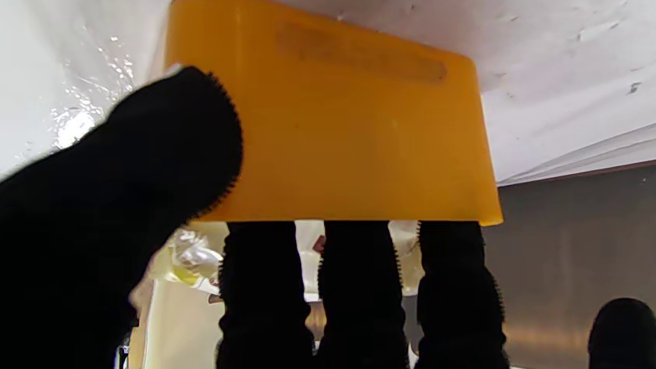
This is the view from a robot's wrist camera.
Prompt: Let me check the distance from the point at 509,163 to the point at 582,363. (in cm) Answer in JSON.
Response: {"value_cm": 20.3}

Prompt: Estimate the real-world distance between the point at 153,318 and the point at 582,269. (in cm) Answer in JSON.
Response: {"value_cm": 88.7}

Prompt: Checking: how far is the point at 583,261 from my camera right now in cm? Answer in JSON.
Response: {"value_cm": 37.1}

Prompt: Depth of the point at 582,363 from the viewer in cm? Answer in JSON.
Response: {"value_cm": 35.9}

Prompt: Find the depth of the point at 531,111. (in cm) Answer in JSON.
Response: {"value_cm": 20.9}

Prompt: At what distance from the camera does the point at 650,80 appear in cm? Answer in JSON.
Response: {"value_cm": 17.3}

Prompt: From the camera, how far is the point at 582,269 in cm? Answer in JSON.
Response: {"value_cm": 37.1}

